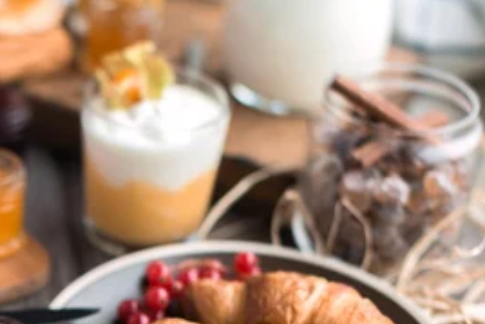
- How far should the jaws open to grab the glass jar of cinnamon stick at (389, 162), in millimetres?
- 95 mm, roughly.
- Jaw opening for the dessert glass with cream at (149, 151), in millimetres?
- 79 mm
